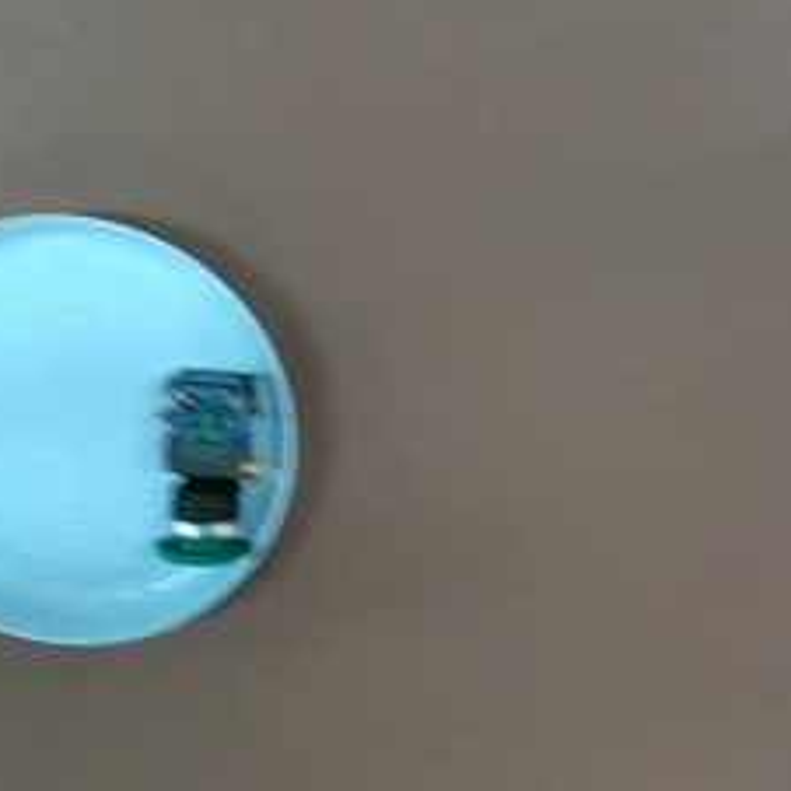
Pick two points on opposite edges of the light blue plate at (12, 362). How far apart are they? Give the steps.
Physical size ≈ 18.2 cm
Opposite edges: (68, 218), (68, 642)
Size in the image = 642 - 218 = 424 px
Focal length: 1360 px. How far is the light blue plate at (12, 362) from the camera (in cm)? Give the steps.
Distance = focal length × physical size / size in the image = 1360 × 18.2 / 424 = 58.4 cm
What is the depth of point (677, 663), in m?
0.614
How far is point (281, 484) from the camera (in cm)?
57.6
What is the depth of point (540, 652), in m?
0.610
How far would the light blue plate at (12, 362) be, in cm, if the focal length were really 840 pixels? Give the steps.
Distance = focal length × physical size / size in the image = 840 × 18.2 / 424 = 36.1 cm
